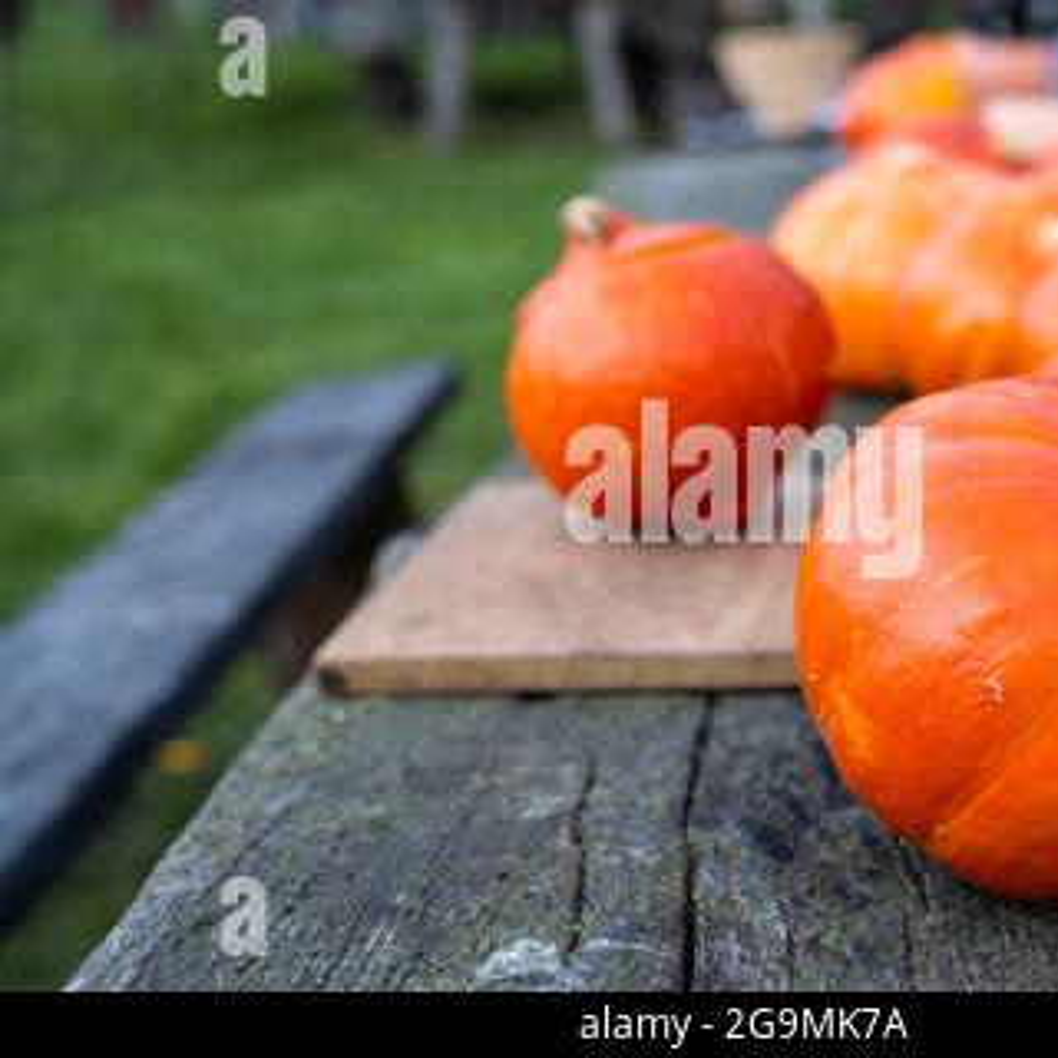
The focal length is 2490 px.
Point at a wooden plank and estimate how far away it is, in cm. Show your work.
Position in the image: (567, 610)
Opposite edges: (355, 613), (788, 606)
Size in pixels = √((788 - 355)² + (613 - 606)²) = 433 px
True size ≈ 16.1 cm
Depth = focal length × true size / size in pixels = 2490 × 16.1 / 433 = 92.6 cm
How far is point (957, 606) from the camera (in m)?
0.694
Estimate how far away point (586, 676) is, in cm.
88.3
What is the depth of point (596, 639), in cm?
89.4
